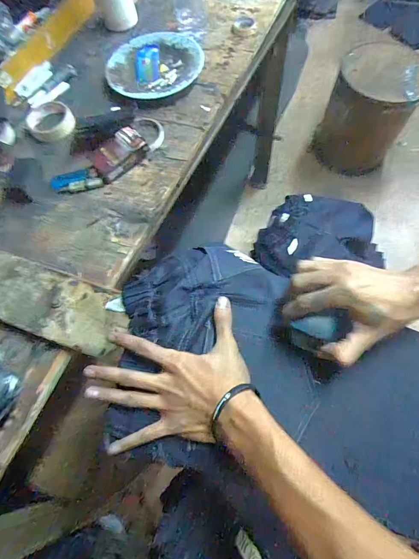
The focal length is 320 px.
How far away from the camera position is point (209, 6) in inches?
29.19

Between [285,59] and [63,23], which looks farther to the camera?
[285,59]

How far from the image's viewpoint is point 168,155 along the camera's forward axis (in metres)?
0.581

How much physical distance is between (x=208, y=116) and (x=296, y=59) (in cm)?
140.5

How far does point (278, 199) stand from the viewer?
172.9cm

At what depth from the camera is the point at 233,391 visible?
0.329 m

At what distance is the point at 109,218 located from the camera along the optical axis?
1.745ft

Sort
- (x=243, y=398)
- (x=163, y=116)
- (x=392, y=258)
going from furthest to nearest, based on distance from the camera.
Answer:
(x=392, y=258) → (x=163, y=116) → (x=243, y=398)

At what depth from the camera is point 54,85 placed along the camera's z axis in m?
0.658

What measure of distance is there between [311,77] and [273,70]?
0.264m

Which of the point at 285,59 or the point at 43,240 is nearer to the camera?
the point at 43,240

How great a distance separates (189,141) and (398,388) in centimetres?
51.0

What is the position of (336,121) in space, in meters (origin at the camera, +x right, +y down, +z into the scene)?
(0.589, -0.733, 1.502)

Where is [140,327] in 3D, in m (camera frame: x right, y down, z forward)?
(-0.088, 0.060, 0.409)

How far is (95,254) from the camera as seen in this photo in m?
0.504

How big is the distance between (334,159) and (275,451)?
1.735 meters

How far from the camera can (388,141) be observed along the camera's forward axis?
163.9 cm

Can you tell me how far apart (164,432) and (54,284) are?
0.836ft

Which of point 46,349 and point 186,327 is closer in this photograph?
point 186,327

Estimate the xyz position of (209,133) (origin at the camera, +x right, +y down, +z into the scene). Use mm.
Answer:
(0, -274, 608)

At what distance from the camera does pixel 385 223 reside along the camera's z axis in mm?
1545

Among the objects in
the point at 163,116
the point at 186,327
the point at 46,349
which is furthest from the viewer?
the point at 163,116

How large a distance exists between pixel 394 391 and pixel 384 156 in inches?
66.69
